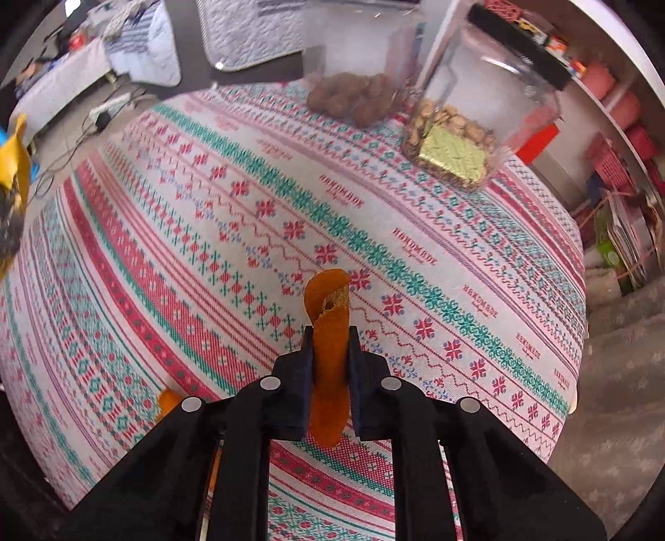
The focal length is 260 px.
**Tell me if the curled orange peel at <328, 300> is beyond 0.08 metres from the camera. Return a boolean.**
true

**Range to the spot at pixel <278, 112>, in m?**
0.247 metres

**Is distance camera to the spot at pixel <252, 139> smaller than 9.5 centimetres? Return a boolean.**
false

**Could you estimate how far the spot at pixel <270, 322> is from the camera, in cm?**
17.0 centimetres

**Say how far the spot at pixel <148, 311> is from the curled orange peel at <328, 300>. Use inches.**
5.6 inches

